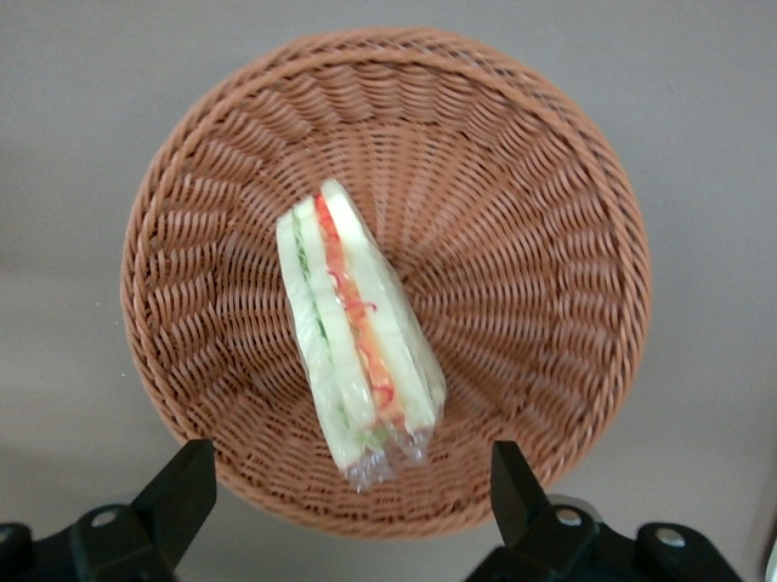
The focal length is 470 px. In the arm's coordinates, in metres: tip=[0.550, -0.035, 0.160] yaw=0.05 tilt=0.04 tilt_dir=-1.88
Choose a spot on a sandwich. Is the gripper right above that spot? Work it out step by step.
Sandwich: at (358, 329)
Going straight down, the gripper lands at: (363, 403)
Offset right in the image ≈ -0.003 m
Offset up in the image ≈ 0.025 m
Image right, in the arm's axes = (cos(yaw), sin(yaw)) = (cos(0.05), sin(0.05)) = (0.999, 0.050)
Image up, in the arm's axes = (-sin(yaw), cos(yaw)) = (-0.050, 0.999)
Move = offset right * image right + offset up * image up = -0.003 * (0.999, 0.050) + 0.025 * (-0.050, 0.999) = (-0.004, 0.025) m
Target = tip + move = (0.550, -0.035) + (-0.004, 0.025) = (0.546, -0.010) m
Distance to move = sqrt((-0.004)^2 + 0.025^2) = 0.025 m
Lined up (within 0.02 m)? 0.025 >= 0.02, so no
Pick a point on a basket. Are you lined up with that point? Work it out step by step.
Basket: at (534, 232)
Going straight down, the gripper lands at: (363, 403)
Offset right in the image ≈ 0.100 m
Offset up in the image ≈ 0.063 m
Image right, in the arm's axes = (cos(yaw), sin(yaw)) = (cos(0.05), sin(0.05)) = (0.999, 0.050)
Image up, in the arm's axes = (-sin(yaw), cos(yaw)) = (-0.050, 0.999)
Move = offset right * image right + offset up * image up = 0.100 * (0.999, 0.050) + 0.063 * (-0.050, 0.999) = (0.097, 0.068) m
Target = tip + move = (0.550, -0.035) + (0.097, 0.068) = (0.647, 0.033) m
Distance to move = sqrt(0.097^2 + 0.068^2) = 0.118 m
Lined up (within 0.02 m)? 0.118 >= 0.02, so no
